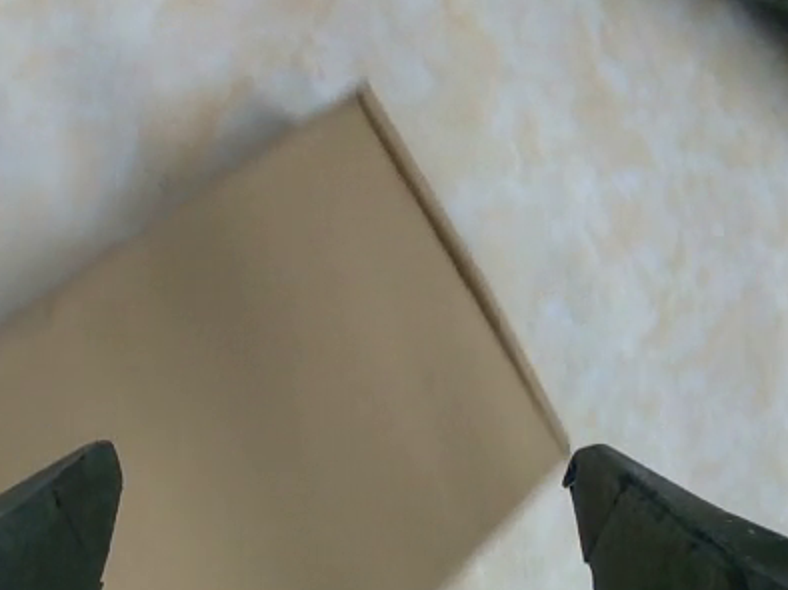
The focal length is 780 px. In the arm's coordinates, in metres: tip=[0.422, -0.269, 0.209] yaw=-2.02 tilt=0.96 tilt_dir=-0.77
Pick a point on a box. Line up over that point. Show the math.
Box: pixel (303, 373)
Going straight down, the gripper lands at: (202, 427)
Gap right in the image ~ 0.036 m
Gap up in the image ~ 0.019 m
Image right, in the arm's axes = (cos(yaw), sin(yaw)) = (cos(-2.02), sin(-2.02)) = (-0.434, -0.901)
Image up, in the arm's axes = (-sin(yaw), cos(yaw)) = (0.901, -0.434)
Move = gap right * image right + gap up * image up = 0.036 * (-0.434, -0.901) + 0.019 * (0.901, -0.434) = (0.001, -0.041) m
New position = tip + move = (0.422, -0.269) + (0.001, -0.041) = (0.423, -0.310) m
Distance to move = sqrt(0.001**2 + (-0.041)**2) = 0.041 m
Lined up to begin with (within 0.02 m)? 0.041 >= 0.02, so no
